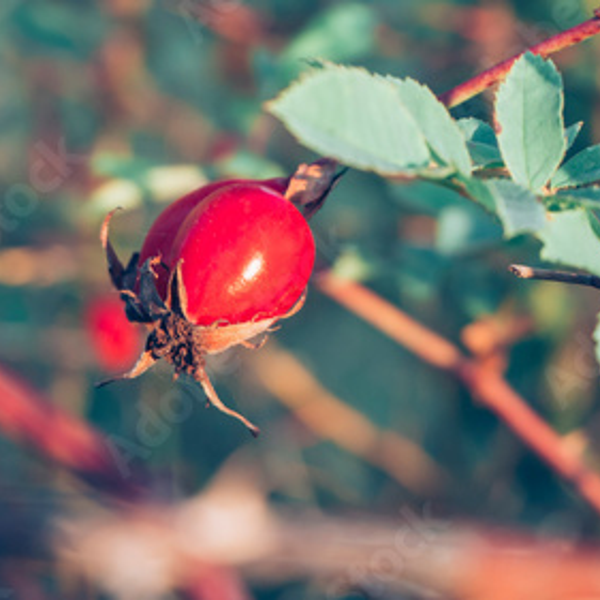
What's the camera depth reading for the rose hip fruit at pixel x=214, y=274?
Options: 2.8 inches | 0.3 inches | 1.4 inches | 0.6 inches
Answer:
2.8 inches
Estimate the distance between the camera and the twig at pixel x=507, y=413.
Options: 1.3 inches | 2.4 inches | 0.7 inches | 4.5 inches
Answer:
4.5 inches
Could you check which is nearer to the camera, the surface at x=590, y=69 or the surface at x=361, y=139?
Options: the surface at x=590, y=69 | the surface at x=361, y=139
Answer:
the surface at x=361, y=139
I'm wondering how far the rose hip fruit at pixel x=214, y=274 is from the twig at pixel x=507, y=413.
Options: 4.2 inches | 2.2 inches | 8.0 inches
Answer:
2.2 inches
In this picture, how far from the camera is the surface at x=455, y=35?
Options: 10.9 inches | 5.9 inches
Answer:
5.9 inches
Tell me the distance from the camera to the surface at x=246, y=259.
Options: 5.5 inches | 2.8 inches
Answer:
2.8 inches
